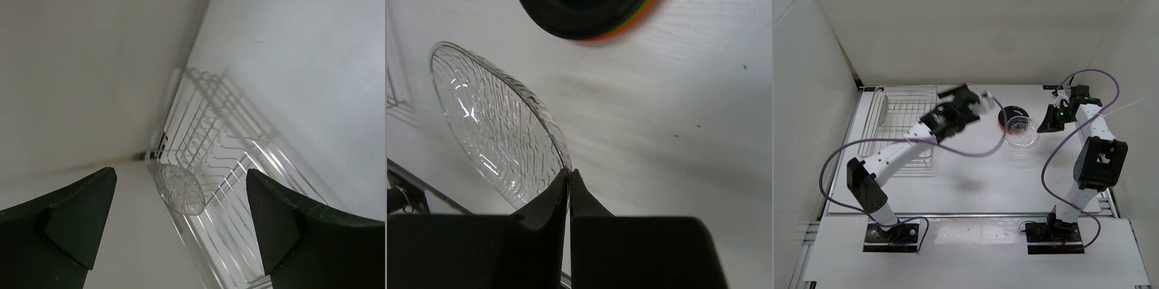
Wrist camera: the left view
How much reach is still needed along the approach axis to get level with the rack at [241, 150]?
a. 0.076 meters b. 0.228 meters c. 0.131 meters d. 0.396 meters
b
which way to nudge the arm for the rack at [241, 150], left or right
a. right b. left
a
